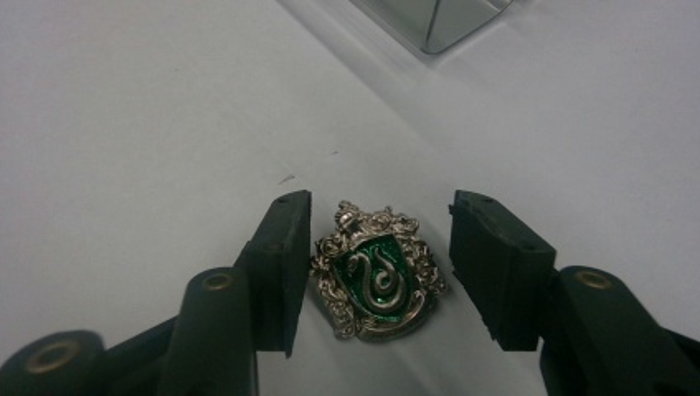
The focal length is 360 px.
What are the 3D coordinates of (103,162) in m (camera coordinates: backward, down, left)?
(-0.124, -0.013, 0.085)

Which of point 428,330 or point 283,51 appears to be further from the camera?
point 283,51

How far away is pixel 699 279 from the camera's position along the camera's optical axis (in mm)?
110

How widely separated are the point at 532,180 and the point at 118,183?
0.464ft

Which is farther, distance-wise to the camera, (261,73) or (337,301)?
(261,73)

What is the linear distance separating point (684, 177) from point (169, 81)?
7.54 inches

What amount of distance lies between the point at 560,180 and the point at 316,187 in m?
0.084

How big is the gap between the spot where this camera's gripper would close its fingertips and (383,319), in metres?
0.031

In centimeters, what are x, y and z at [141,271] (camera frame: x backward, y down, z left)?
(-10.8, 2.2, 6.3)

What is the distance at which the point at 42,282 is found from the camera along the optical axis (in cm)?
10.6

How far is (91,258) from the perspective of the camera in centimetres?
11.0

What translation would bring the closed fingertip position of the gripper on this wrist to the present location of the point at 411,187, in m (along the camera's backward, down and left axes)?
(-0.009, -0.012, -0.012)

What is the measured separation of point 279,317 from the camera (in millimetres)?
65

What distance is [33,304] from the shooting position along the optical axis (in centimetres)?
10.4

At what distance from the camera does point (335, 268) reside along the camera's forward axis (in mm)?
90

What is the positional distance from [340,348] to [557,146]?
103mm

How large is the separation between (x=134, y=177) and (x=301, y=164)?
57 mm

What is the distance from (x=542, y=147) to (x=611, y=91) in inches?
1.66

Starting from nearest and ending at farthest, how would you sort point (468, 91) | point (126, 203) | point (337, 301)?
point (337, 301)
point (126, 203)
point (468, 91)

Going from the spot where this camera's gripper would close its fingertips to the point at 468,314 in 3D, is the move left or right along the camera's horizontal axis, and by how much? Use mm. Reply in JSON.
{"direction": "right", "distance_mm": 26}

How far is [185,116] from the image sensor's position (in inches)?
5.19

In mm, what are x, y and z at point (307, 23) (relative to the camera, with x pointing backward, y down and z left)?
(-152, -75, 17)

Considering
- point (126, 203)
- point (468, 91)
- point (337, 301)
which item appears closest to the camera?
point (337, 301)

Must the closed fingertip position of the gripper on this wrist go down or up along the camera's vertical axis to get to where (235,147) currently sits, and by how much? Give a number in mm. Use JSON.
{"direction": "up", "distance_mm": 26}

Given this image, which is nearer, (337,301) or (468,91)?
(337,301)

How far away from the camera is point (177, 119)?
0.131 m

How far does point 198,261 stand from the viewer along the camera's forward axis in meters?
0.110
